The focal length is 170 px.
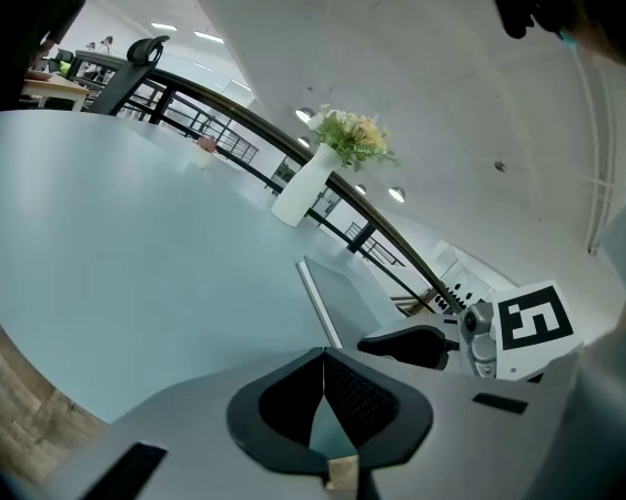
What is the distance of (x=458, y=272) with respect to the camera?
4.610m

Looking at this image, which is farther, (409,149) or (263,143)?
(263,143)

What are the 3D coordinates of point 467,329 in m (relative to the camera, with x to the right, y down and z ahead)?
(0.140, 0.070, 0.107)

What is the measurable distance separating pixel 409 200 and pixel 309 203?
217.89 inches

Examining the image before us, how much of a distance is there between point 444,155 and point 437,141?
33.8 cm

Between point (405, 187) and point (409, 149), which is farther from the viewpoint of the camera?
point (405, 187)

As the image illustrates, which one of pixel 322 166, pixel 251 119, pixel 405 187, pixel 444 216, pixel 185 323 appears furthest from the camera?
pixel 405 187

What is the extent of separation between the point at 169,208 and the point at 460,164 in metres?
4.285

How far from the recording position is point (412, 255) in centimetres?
109.8

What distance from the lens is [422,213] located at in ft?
15.153

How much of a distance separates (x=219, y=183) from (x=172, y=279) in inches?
13.56

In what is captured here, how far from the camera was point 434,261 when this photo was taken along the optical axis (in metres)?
4.380

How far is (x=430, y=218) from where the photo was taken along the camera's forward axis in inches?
175.25

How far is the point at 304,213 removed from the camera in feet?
1.624

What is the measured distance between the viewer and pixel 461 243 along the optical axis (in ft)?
12.101

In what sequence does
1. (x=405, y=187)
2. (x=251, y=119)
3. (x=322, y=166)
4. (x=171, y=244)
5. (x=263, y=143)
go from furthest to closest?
(x=263, y=143) → (x=405, y=187) → (x=251, y=119) → (x=322, y=166) → (x=171, y=244)

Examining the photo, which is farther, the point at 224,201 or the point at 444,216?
the point at 444,216

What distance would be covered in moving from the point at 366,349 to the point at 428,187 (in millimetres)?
5032

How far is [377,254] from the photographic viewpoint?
5377mm

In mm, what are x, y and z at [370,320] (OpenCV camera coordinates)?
(105, 130, 280)

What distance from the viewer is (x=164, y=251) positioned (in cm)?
13.2

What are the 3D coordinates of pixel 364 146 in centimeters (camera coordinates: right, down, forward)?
(12.4, -25.6, 37.0)

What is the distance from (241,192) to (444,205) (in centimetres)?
496.6
